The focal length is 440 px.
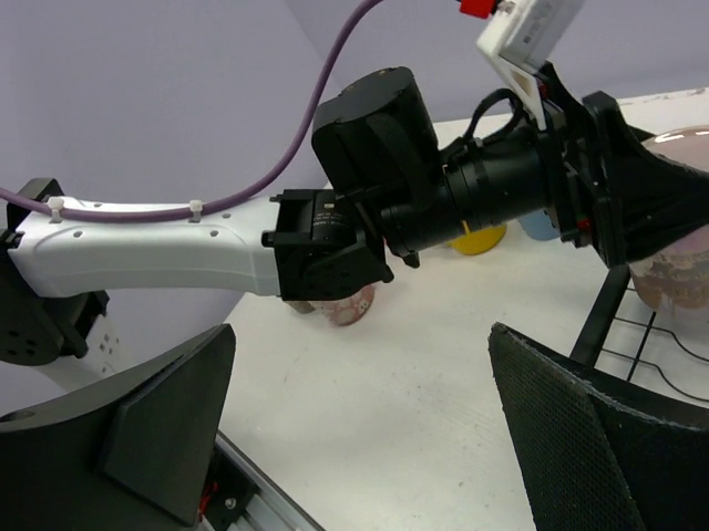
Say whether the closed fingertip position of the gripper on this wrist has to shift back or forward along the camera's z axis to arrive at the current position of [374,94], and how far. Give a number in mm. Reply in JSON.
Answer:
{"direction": "forward", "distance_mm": 97}

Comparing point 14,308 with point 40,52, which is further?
point 40,52

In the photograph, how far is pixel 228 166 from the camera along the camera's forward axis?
2.843 ft

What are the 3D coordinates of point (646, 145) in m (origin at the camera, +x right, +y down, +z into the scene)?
(0.203, -0.091, 0.308)

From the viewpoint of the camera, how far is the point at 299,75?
0.94m

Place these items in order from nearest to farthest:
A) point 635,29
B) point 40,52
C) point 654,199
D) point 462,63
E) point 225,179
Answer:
point 654,199 → point 635,29 → point 40,52 → point 462,63 → point 225,179

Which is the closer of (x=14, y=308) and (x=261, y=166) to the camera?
(x=14, y=308)

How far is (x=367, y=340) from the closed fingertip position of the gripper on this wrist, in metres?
0.47

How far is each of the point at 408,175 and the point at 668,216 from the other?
15.0 cm

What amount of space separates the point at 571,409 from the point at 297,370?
0.60 metres

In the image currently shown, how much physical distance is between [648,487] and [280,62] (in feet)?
3.25

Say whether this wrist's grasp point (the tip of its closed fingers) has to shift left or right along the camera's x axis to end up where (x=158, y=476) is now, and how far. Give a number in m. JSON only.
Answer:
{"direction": "left", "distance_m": 0.043}

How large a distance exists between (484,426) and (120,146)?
713mm

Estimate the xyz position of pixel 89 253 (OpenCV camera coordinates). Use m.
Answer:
(-0.186, -0.013, 0.292)

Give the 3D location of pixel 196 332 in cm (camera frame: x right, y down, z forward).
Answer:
(-33.4, 12.0, 86.9)

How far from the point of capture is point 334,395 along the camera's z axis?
0.59 m

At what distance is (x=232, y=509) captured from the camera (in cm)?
53.9

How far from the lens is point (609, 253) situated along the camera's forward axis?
250 mm

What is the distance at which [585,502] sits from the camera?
0.08 metres

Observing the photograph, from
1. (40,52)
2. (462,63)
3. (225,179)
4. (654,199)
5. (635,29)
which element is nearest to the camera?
(654,199)

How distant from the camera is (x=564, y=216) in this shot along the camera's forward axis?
0.27m

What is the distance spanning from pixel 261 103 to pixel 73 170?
0.38m

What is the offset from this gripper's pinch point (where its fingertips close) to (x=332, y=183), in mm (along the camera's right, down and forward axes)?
(-18, -74, 125)

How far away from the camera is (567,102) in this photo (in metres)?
0.24

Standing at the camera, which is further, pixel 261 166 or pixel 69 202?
pixel 261 166

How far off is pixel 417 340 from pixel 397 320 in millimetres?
51

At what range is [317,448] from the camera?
549 mm
